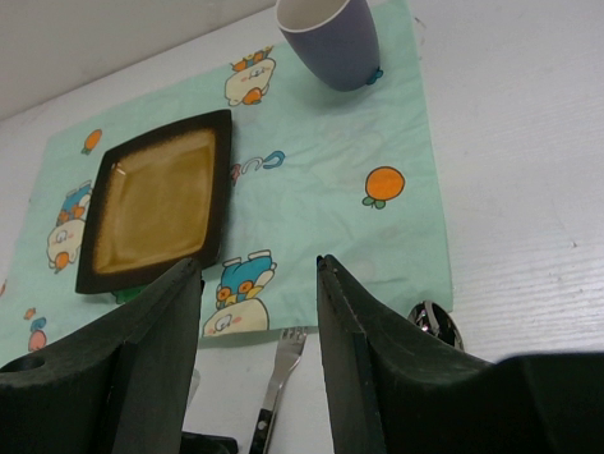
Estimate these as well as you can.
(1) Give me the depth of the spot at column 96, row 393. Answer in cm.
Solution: 6.3 cm
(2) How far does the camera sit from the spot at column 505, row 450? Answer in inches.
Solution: 1.4 in
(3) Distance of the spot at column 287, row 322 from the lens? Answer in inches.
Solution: 16.9 in
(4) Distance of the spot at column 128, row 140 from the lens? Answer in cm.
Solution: 61.2 cm
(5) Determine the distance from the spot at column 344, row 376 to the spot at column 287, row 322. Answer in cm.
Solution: 35.0 cm
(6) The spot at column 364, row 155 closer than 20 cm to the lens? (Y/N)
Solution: N
